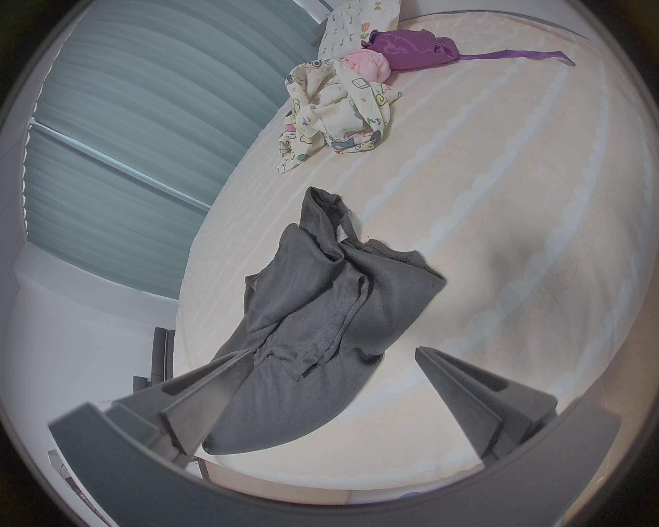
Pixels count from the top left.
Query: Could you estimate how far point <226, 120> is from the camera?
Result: approx. 39.7 inches
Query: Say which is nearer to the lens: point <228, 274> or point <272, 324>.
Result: point <272, 324>
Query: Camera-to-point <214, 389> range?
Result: approx. 2.2 inches
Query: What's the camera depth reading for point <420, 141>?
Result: approx. 6.7 inches
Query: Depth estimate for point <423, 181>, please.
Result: approx. 6.2 inches
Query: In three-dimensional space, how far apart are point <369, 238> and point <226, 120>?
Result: approx. 62.4 inches
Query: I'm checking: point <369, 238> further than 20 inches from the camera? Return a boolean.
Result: false
